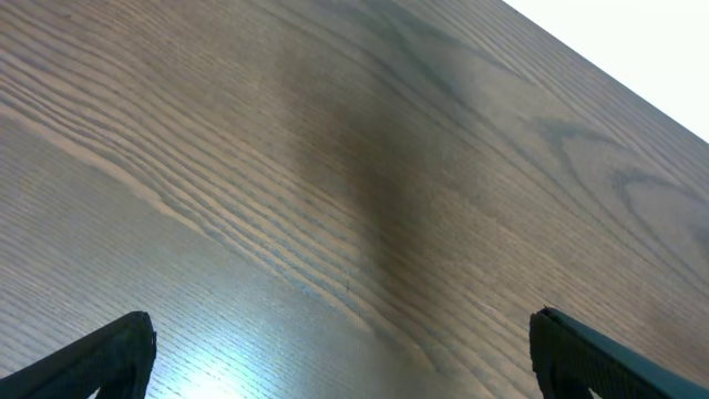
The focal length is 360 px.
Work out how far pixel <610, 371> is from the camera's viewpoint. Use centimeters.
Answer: Approximately 6.2 cm.
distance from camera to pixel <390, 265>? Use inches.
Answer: Approximately 12.2 in.
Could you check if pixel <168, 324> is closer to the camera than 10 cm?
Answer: no
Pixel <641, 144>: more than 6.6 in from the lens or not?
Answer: yes
